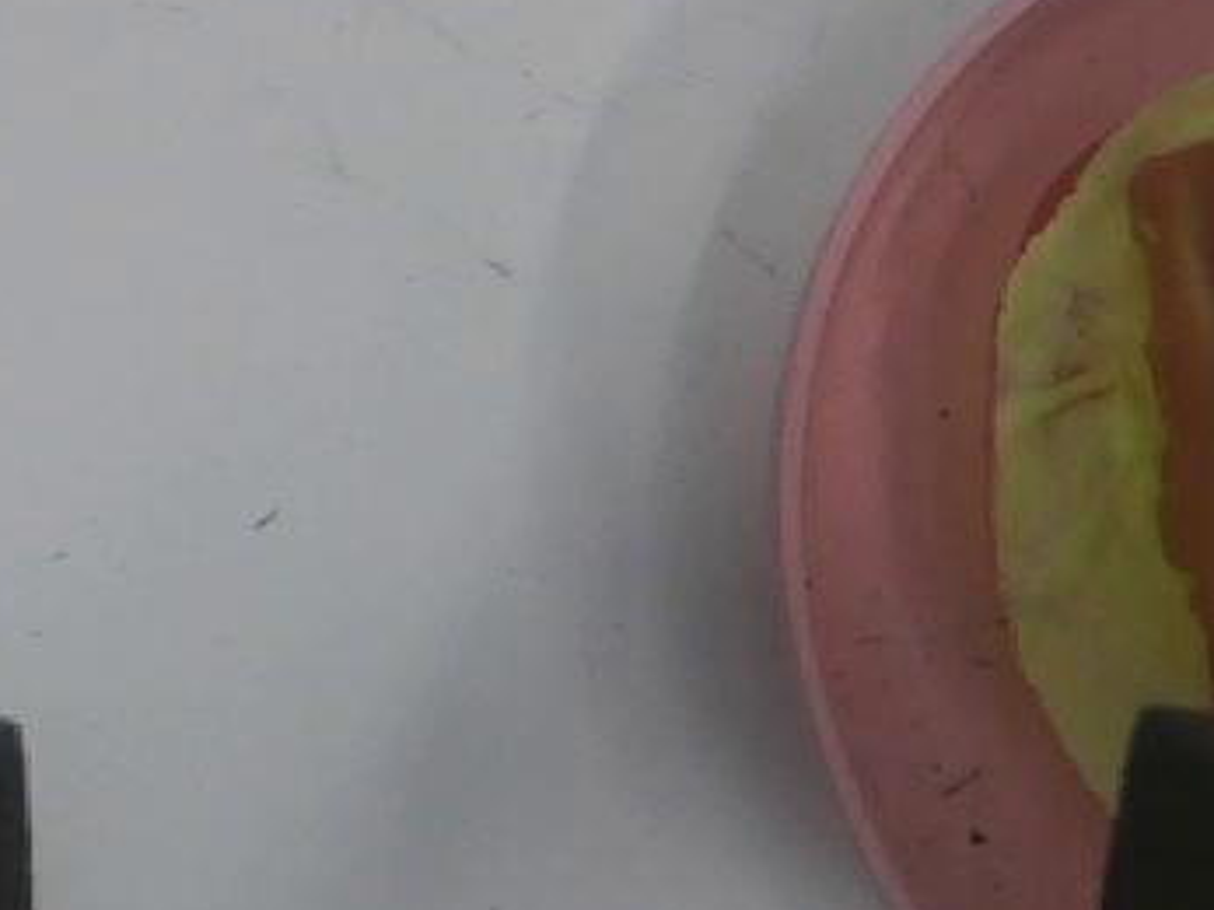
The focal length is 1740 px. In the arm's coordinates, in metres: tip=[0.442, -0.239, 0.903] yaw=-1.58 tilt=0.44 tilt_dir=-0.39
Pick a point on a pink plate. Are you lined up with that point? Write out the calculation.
Pink plate: pixel (981, 831)
Spot straight below the gripper: (378, 625)
Gap right in the picture ≈ 0.095 m
Gap up in the picture ≈ -0.033 m
Picture right, in the arm's axes = (cos(yaw), sin(yaw)) = (cos(-1.58), sin(-1.58)) = (-0.009, -1.000)
Picture up, in the arm's axes = (-sin(yaw), cos(yaw)) = (1.000, -0.009)
Move = gap right · picture right + gap up · picture up = 0.095 · (-0.009, -1.000) + (-0.033) · (1.000, -0.009) = (-0.034, -0.095) m
New position = tip + move = (0.442, -0.239) + (-0.034, -0.095) = (0.408, -0.334) m
Distance to move = √((-0.034)² + (-0.095)²) = 0.101 m
Lined up (within 0.02 m)? 0.101 ≥ 0.02, so no
